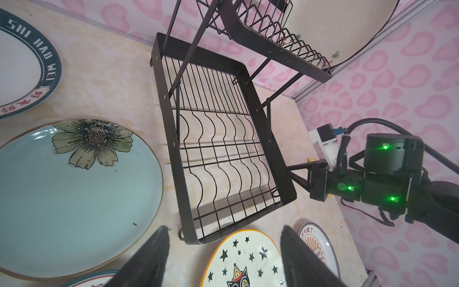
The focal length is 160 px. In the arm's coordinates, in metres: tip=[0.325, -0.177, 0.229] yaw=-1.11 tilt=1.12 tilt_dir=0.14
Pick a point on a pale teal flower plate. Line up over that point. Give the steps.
Pale teal flower plate: at (74, 194)
Where the gripper would land: (144, 245)
Offset right in the picture ≈ -0.108 m
Offset up in the picture ≈ 0.058 m
Picture right, in the arm's axes = (cos(yaw), sin(yaw)) = (cos(-1.11), sin(-1.11)) = (0.445, -0.896)
Picture up, in the arm's axes = (-sin(yaw), cos(yaw)) = (0.896, 0.445)
Move = offset right × picture right + offset up × picture up = -0.108 × (0.445, -0.896) + 0.058 × (0.896, 0.445) = (0.004, 0.123) m
Goal = tip + move = (0.325, -0.177) + (0.004, 0.123) = (0.329, -0.054) m
Length of the move = √(0.004² + 0.123²) = 0.123 m
Already lined up (within 0.02 m)? 0.123 ≥ 0.02, so no
